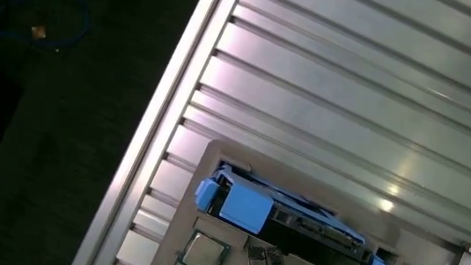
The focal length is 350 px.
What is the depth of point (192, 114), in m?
0.363
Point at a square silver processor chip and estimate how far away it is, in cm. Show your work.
Pixel: (202, 254)
Edge pixels: (187, 245), (219, 263)
Size in the image = √((219 - 187)² + (263 - 245)²) = 37 px
True size ≈ 3.6 cm
Distance from the camera = focal length × true size / size in the image = 350 × 3.6 / 37 = 34.1 cm
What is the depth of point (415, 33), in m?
0.370
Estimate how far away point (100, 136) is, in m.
1.150
